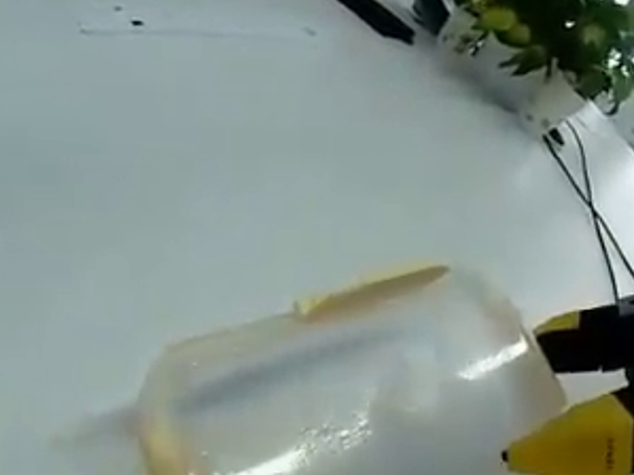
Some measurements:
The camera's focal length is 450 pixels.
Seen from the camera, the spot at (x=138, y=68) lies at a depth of 31.7 centimetres.
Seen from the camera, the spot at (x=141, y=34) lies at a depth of 35.0 centimetres.
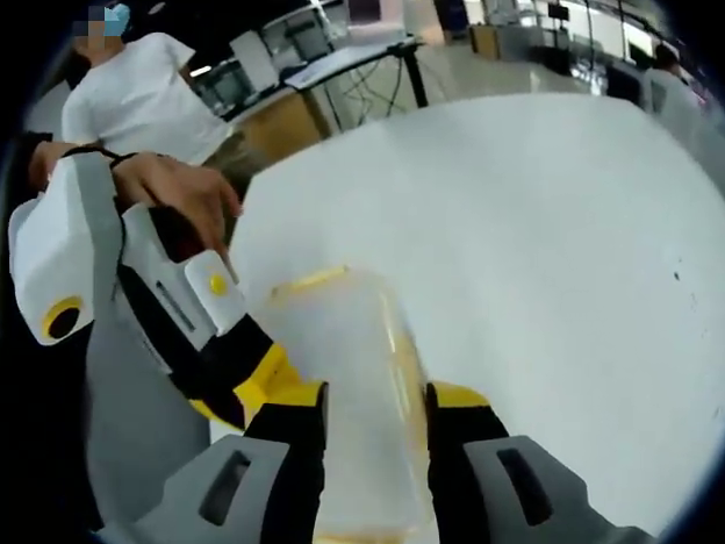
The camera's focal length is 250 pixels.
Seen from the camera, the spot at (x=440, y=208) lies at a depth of 25.5 centimetres.
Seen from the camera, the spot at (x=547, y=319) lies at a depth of 15.7 centimetres.
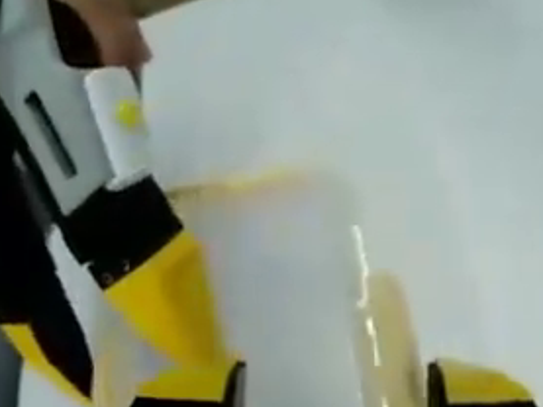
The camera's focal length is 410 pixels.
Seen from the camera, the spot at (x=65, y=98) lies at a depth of 9.2 centimetres.
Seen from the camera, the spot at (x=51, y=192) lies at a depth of 9.9 centimetres.
